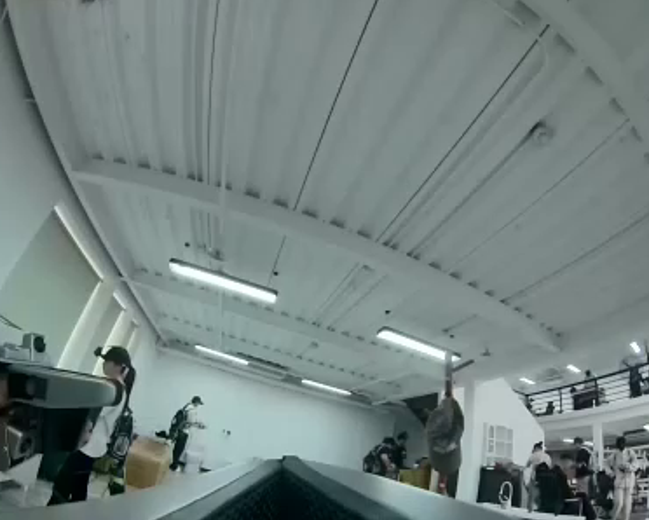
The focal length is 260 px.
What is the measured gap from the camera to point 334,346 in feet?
13.85

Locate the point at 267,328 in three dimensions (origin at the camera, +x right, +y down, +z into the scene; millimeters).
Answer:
(-911, 1098, 4077)

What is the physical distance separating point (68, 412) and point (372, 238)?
2.29 m

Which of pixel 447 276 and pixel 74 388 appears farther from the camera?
pixel 447 276

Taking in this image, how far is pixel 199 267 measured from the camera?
249.9 centimetres

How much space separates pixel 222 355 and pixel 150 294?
1.74 meters

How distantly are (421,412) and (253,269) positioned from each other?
189.27 inches

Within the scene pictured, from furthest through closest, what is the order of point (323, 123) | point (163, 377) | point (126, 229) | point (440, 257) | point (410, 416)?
point (410, 416) → point (163, 377) → point (126, 229) → point (440, 257) → point (323, 123)

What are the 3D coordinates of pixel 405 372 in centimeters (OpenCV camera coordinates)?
(151.1, 194.3, 438.9)

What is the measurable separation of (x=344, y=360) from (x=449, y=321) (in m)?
2.24

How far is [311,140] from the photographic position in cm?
172.7

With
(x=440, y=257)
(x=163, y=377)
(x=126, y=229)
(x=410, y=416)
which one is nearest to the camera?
(x=440, y=257)

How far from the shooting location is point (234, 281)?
2523 mm

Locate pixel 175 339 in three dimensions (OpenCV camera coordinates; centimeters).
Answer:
(-291.5, 145.7, 445.1)

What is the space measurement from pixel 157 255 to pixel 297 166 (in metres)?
2.22

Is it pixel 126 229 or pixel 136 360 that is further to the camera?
pixel 136 360

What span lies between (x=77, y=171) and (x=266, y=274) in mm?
2141

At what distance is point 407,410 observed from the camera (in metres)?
5.28

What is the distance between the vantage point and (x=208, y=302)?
3.47m

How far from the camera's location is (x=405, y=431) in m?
5.00

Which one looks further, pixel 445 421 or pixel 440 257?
pixel 440 257

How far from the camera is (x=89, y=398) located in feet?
0.48

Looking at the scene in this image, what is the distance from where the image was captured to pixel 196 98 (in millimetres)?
1527
